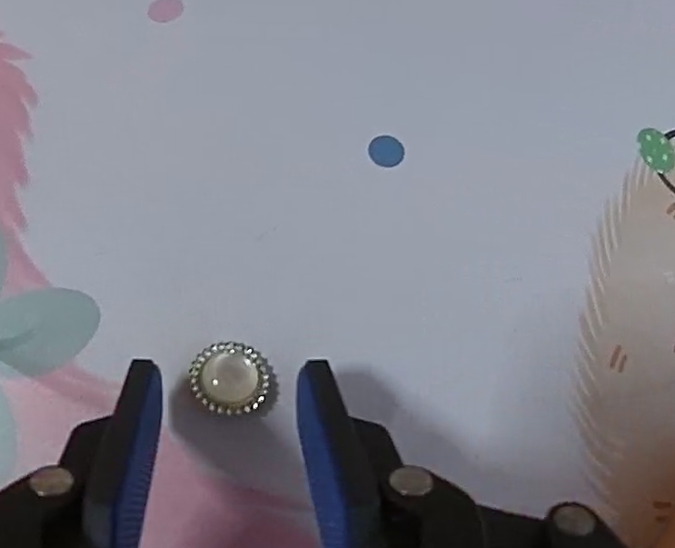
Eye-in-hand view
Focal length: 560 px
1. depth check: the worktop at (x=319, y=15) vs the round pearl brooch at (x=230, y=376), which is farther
the worktop
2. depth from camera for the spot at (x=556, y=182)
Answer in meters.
approx. 0.162 meters
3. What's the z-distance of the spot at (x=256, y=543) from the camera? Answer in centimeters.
approx. 12.5 centimeters
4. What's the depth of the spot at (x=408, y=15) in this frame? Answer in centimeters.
approx. 17.6 centimeters
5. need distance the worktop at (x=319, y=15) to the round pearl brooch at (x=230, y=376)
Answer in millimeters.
approx. 120 millimeters
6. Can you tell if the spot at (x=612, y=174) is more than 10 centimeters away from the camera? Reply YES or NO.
YES
